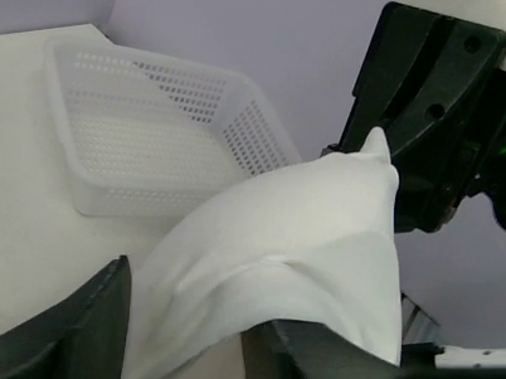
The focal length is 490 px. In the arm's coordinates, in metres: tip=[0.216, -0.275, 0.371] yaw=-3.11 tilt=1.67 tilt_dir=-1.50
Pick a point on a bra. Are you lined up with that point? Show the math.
Bra: pixel (293, 234)
Going straight down, the gripper lands at: (183, 270)
Offset right in the image ≈ 0.023 m
Offset up in the image ≈ 0.004 m
Image right, in the arm's axes = (cos(yaw), sin(yaw)) = (cos(-3.11), sin(-3.11)) = (-1.000, -0.032)
Image up, in the arm's axes = (-sin(yaw), cos(yaw)) = (0.032, -1.000)
Move = offset right × image right + offset up × image up = 0.023 × (-1.000, -0.032) + 0.004 × (0.032, -1.000) = (-0.023, -0.005) m
Goal = tip + move = (0.216, -0.275) + (-0.023, -0.005) = (0.193, -0.280) m
Length of the move = √((-0.023)² + (-0.005)²) = 0.024 m
Lined up (within 0.02 m)? 0.024 ≥ 0.02, so no
